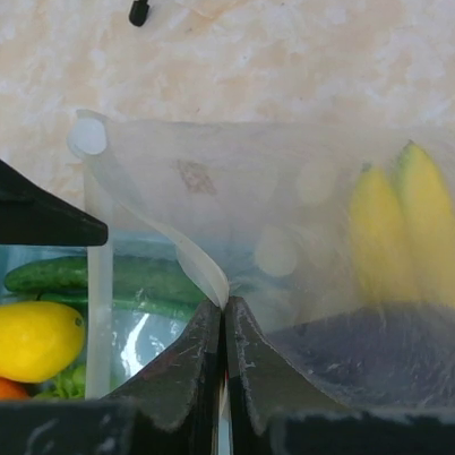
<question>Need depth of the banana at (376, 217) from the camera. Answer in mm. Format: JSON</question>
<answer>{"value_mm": 346}</answer>
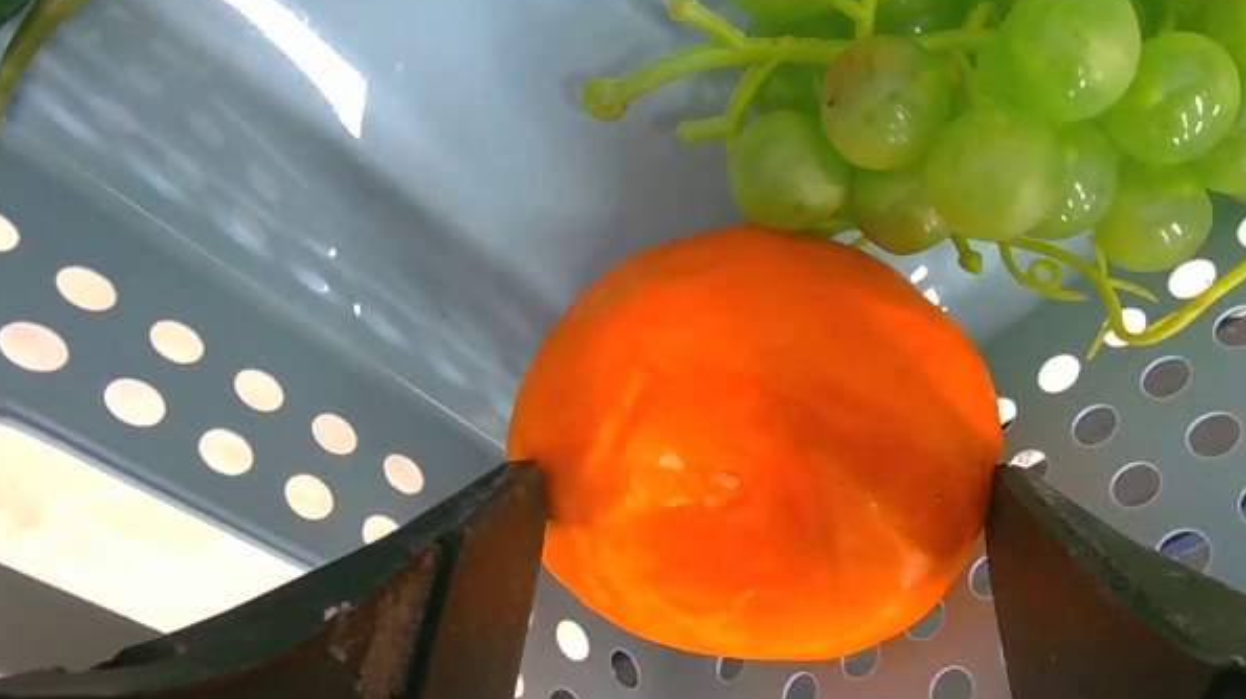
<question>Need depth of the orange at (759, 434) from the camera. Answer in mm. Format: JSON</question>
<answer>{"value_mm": 128}</answer>
